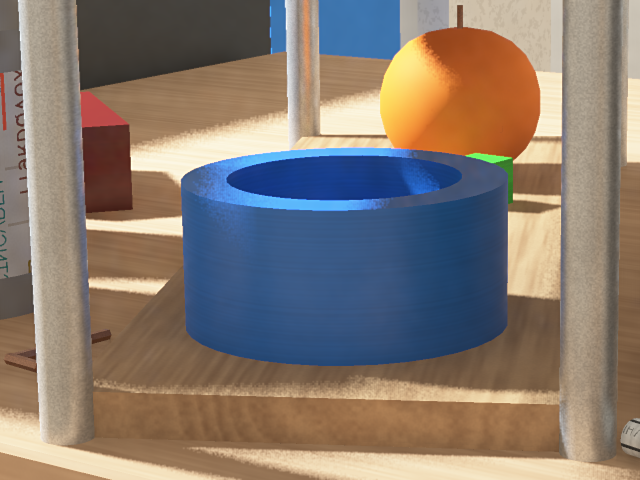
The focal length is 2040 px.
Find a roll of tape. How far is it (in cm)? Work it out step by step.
Position in the image: (345, 255)
Opposite edges: (183, 257), (507, 257)
Apparent size = 507 − 183 = 324 px
Physical size ≈ 10.3 cm
Distance = focal length × physical size / apparent size = 2040 × 10.3 / 324 = 64.9 cm
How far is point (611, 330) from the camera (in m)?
0.562
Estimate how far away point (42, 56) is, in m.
0.566
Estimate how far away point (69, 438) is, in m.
0.591
